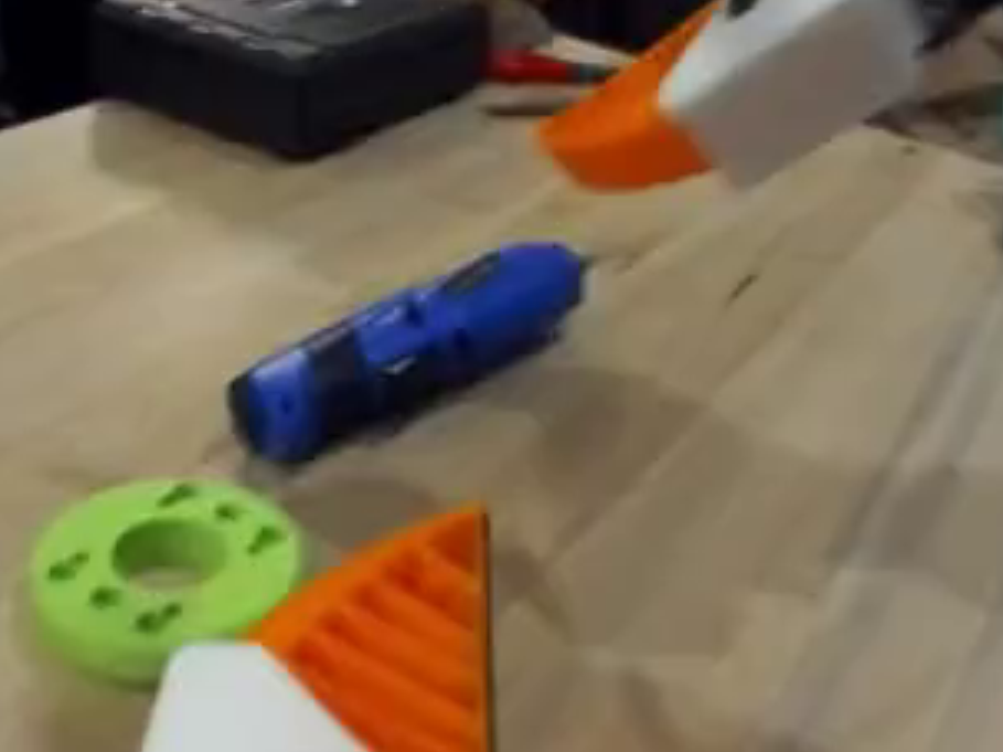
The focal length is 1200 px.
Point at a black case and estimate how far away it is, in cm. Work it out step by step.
Pixel: (306, 54)
Opposite edges: (102, 3), (451, 95)
Size in the image = √((451 − 102)² + (95 − 3)²) = 361 px
Actual size ≈ 22.9 cm
Depth = focal length × actual size ÷ size in the image = 1200 × 22.9 ÷ 361 = 76.1 cm
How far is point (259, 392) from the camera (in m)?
0.46
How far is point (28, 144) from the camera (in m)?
0.70
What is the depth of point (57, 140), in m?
0.71
